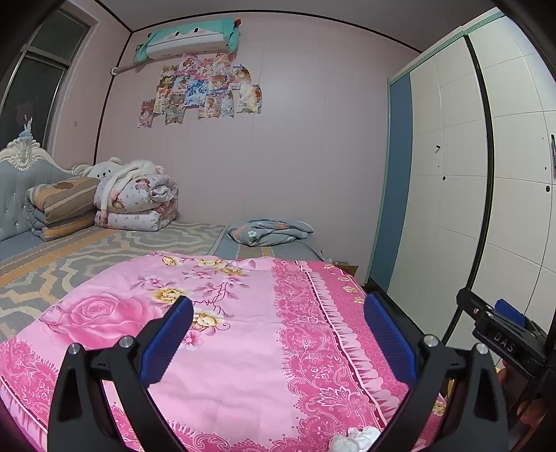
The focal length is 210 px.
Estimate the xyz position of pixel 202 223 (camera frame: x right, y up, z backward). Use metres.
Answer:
(-0.646, 0.110, -1.745)

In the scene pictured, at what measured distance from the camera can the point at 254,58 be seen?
4.769 feet

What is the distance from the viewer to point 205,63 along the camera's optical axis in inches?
56.79

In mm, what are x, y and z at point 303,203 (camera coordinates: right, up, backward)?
(217, 278, -1778)

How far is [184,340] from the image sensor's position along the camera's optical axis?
37.5cm

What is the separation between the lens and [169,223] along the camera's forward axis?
162.8cm

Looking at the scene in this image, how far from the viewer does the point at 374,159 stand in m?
1.687

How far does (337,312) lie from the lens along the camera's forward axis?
55.6 cm

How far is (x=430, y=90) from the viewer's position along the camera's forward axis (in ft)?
3.096

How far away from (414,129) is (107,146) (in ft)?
9.423

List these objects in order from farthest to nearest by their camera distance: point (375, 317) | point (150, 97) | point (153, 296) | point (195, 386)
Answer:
point (150, 97), point (153, 296), point (195, 386), point (375, 317)

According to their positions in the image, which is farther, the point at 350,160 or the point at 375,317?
the point at 350,160

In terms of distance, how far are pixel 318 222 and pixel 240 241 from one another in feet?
2.623

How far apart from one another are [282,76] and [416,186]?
1444mm

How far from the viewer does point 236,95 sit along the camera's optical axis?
1544mm

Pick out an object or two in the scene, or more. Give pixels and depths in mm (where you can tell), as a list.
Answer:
- crumpled white tissue (354, 438)
- pink floral blanket (243, 348): 381 mm

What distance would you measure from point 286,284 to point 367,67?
2141mm
